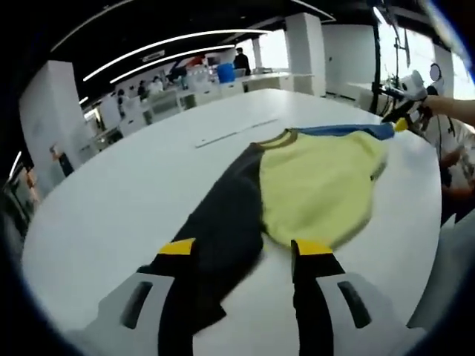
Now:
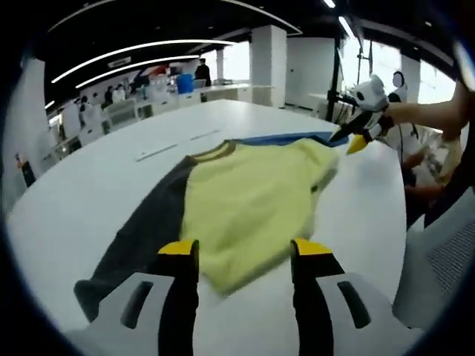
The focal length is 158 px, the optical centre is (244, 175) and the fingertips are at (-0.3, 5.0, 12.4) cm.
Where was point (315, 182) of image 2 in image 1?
[372, 171]
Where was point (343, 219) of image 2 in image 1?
[393, 207]
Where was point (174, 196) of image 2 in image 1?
[248, 181]
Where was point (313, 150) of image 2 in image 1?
[367, 142]
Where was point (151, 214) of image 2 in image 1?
[227, 197]
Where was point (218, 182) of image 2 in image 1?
[288, 168]
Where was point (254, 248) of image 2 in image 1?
[327, 228]
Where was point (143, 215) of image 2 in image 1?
[217, 198]
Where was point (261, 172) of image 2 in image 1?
[325, 160]
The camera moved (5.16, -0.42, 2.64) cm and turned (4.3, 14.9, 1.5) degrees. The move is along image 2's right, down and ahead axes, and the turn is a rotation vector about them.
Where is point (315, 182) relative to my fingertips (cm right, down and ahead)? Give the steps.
Same point in image 1: (372, 171)
Lens distortion: too large to triangulate
Estimated depth: about 25.1 cm
Right of the camera: about 12.3 cm
Down from the camera: about 1.2 cm
Offset = (right, down, depth) - fingertips = (12.3, 1.2, 25.1) - (-0.3, 5.0, 12.4) = (12.6, -3.8, 12.7) cm
Is that point where the fingertips would close? no
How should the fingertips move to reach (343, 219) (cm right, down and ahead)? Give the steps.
Same point in image 1: (393, 207)
Lens distortion: too large to triangulate
Estimated depth: about 19.8 cm
Right of the camera: about 15.0 cm
Down from the camera: about 6.8 cm
Offset = (right, down, depth) - fingertips = (15.0, 6.8, 19.8) - (-0.3, 5.0, 12.4) = (15.3, 1.8, 7.4) cm
Is that point where the fingertips would close? no
